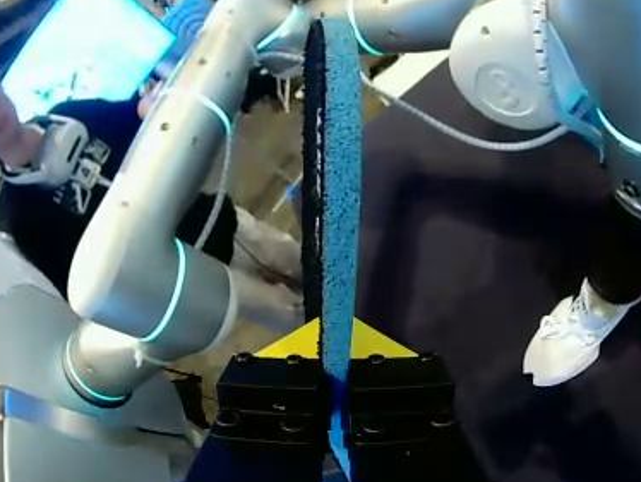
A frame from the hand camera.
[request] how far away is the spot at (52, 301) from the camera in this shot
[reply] Depth: 47.3 centimetres.
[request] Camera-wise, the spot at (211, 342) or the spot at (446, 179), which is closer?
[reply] The spot at (211, 342).
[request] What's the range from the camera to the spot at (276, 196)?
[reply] Approximately 249.7 centimetres.
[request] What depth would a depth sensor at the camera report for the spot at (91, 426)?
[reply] 35.6 centimetres or so.
